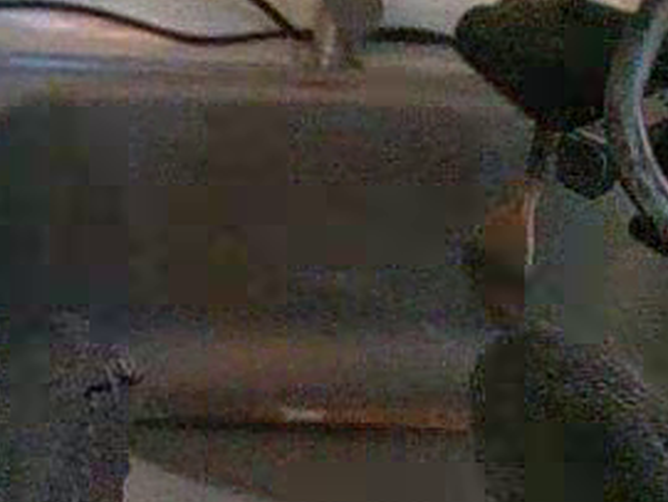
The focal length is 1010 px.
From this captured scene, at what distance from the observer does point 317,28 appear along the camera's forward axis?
1.941ft

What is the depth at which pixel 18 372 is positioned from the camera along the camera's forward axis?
8.9 centimetres

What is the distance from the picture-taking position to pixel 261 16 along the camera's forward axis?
23.94 inches

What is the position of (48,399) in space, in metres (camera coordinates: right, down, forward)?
(-0.024, 0.013, 0.083)

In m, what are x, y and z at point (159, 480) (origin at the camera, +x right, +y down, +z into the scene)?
(-0.039, 0.052, 0.221)

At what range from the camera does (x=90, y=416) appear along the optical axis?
0.085 meters

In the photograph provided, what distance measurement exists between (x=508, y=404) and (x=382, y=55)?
1.787 ft

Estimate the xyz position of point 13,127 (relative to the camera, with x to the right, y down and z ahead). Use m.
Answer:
(-0.152, -0.059, 0.465)

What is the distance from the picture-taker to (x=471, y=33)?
0.287 m

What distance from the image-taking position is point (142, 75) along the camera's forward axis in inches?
20.87

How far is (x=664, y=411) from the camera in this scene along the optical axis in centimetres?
8.3

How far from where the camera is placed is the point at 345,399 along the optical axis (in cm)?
60.3

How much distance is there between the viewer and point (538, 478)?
90 millimetres
